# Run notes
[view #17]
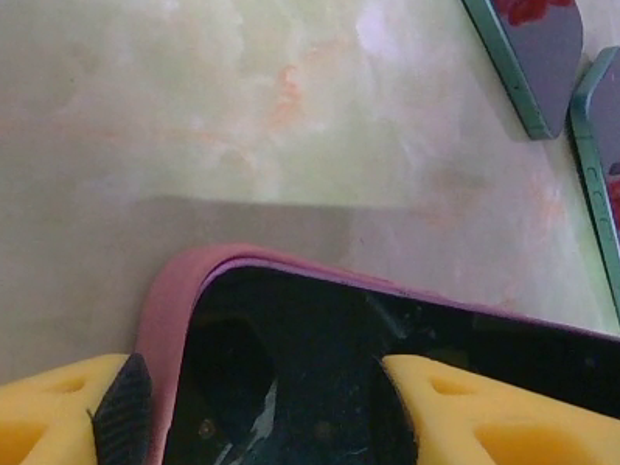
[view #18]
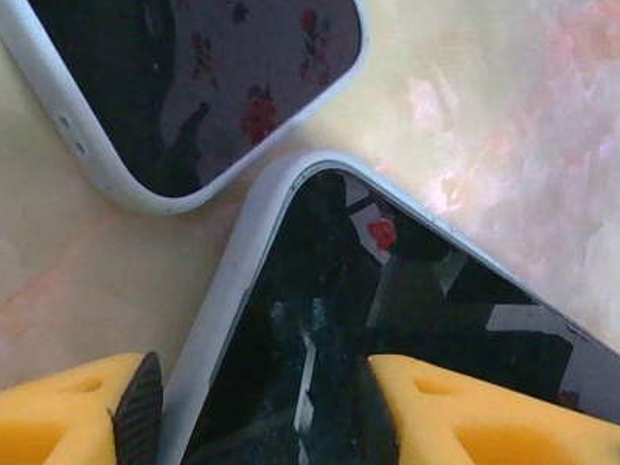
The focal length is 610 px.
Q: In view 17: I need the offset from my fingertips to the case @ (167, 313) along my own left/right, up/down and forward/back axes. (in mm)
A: Left by 15 millimetres, up by 2 millimetres and forward by 5 millimetres
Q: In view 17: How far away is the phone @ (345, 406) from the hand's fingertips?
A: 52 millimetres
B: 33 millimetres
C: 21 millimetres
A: B: 33 millimetres
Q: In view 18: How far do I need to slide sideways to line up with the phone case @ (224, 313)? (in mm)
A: Left by 6 millimetres
